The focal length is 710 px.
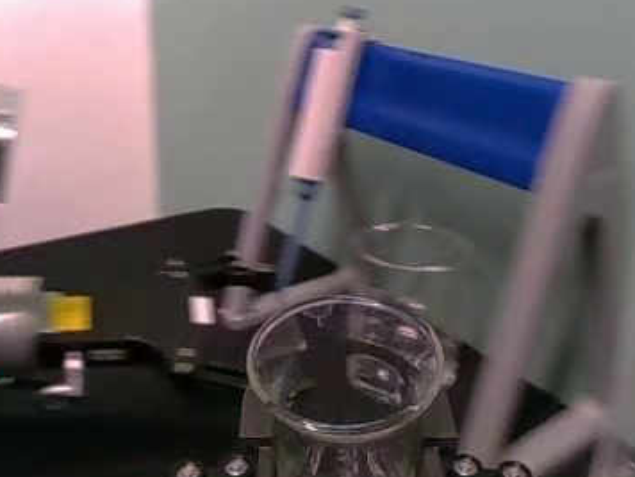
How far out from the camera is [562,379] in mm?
569

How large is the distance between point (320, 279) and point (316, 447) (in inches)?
22.72

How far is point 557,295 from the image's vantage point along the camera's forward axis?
0.553 metres

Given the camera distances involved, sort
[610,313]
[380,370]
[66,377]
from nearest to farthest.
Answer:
[380,370], [66,377], [610,313]

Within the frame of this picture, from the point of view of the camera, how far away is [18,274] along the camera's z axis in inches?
28.45

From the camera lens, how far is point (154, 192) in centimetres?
115.5

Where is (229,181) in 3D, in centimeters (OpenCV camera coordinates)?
(-11.9, -7.8, 94.7)

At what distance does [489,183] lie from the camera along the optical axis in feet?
1.929

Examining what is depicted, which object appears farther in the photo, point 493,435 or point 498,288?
point 498,288

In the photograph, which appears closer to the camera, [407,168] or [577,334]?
[577,334]

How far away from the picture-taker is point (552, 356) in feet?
1.879

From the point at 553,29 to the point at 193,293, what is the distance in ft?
1.037

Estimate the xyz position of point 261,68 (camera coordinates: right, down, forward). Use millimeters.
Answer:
(-66, -201, 820)

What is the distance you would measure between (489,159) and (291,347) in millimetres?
313

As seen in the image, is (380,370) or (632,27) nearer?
(380,370)

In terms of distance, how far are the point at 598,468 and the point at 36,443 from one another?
38.0 centimetres

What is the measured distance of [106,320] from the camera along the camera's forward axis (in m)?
0.408

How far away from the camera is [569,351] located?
557mm

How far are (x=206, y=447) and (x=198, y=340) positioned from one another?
0.127m

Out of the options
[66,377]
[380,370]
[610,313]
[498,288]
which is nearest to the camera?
[380,370]

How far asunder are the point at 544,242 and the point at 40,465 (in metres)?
0.360

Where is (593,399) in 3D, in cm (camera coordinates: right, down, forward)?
(20.5, 11.9, 53.1)

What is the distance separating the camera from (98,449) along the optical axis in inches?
19.58
